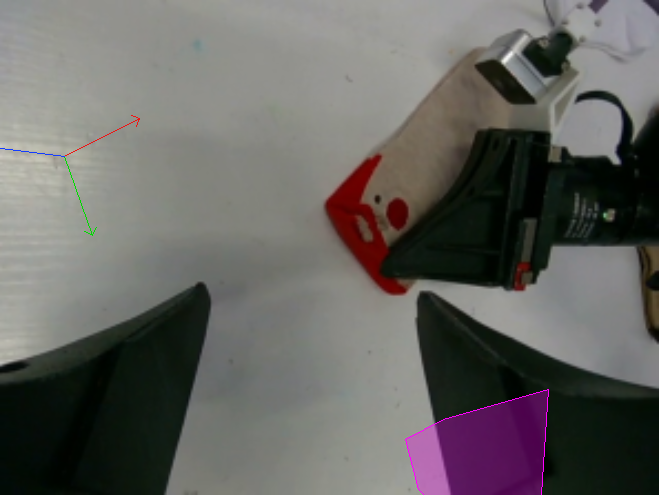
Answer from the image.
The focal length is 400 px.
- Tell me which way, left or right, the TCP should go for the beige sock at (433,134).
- right
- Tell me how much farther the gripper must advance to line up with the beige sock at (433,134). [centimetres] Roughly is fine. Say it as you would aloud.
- twenty centimetres
